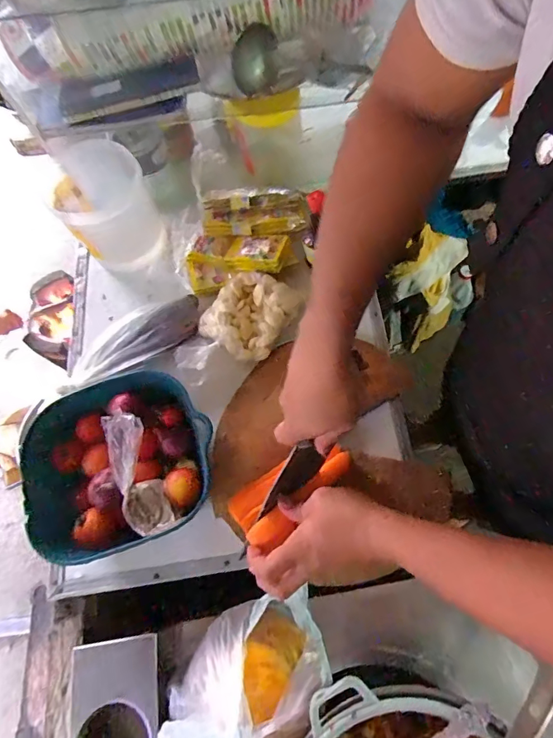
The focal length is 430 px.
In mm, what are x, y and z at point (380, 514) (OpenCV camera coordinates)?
(108, 147, 440)

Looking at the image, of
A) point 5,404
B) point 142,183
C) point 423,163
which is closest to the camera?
point 423,163

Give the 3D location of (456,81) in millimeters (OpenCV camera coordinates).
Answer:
(138, -218, 306)

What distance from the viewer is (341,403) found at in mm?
435

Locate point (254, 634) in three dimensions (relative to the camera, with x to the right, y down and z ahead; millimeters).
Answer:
(-20, 297, 508)

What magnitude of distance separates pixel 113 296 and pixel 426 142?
552mm

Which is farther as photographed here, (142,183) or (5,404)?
(5,404)

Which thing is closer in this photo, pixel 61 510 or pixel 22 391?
pixel 61 510

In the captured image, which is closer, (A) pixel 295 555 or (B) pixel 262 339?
(A) pixel 295 555

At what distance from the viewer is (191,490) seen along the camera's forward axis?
57.5 centimetres

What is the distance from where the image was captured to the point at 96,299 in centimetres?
72.0

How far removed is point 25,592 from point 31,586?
25 millimetres

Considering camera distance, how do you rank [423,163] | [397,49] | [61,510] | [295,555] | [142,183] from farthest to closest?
[142,183] → [61,510] → [295,555] → [423,163] → [397,49]

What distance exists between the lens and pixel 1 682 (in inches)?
62.68

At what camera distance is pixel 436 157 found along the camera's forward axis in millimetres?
346

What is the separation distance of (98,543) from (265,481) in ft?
0.694

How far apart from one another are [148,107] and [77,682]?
74.8cm

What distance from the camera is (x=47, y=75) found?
612 millimetres

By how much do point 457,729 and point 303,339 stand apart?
399 mm

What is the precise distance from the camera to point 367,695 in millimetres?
430

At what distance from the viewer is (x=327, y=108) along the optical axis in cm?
63.9

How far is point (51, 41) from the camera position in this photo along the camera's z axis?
0.578 meters

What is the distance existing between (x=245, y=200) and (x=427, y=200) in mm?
406
